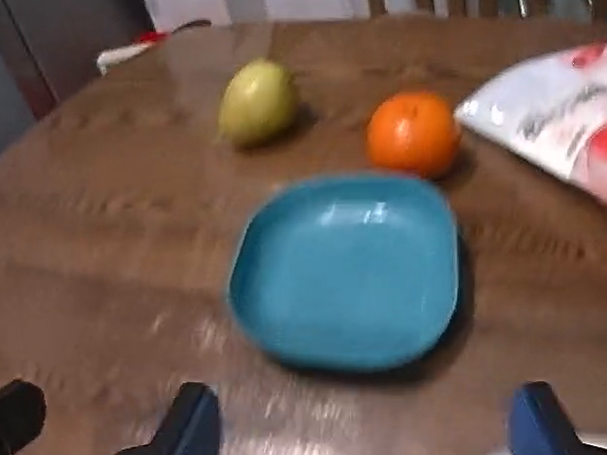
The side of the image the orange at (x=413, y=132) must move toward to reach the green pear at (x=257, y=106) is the left.
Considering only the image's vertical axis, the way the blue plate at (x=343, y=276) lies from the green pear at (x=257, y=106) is down.
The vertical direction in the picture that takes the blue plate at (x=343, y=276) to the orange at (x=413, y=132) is up.
